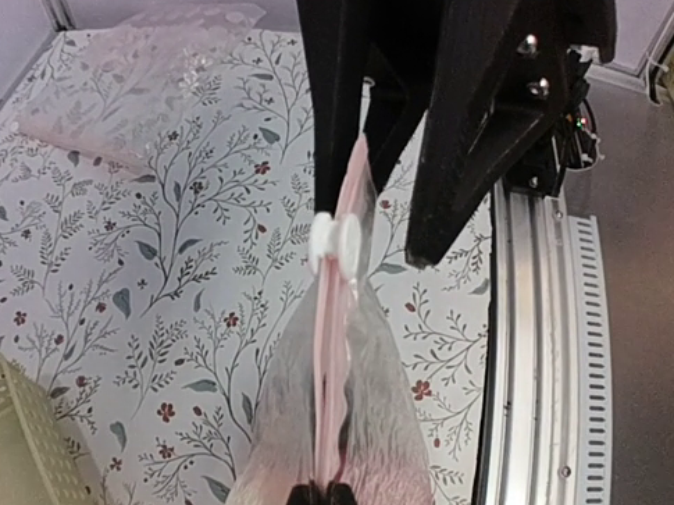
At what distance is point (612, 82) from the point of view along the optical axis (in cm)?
62.8

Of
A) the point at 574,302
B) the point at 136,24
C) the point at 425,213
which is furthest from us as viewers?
the point at 136,24

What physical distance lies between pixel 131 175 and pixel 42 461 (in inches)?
13.16

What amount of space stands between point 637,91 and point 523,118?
26.70 inches

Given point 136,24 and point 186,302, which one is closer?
point 186,302

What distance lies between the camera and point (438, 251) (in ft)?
0.400

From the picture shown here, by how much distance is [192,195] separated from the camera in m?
0.500

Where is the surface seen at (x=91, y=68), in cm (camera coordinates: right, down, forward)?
(-36.8, -27.9, 61.3)

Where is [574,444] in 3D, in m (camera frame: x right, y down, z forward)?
(0.221, 0.175, 0.376)

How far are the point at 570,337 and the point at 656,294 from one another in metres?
0.138

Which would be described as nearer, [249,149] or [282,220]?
[282,220]

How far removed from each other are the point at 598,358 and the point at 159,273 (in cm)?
45.0

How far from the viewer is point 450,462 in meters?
0.372

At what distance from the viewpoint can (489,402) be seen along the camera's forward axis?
403 mm

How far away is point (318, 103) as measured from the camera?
12.9cm

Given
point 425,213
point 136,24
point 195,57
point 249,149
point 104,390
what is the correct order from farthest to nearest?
point 136,24, point 195,57, point 249,149, point 104,390, point 425,213

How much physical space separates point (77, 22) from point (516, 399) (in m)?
0.924

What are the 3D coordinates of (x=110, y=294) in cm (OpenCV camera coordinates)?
(-22.8, 4.1, 43.9)

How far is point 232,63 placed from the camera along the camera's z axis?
0.610 m

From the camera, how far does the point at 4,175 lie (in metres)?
0.514

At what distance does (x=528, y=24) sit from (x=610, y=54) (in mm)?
54

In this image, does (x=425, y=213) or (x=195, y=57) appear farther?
(x=195, y=57)

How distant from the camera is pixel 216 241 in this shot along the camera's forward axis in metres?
0.472
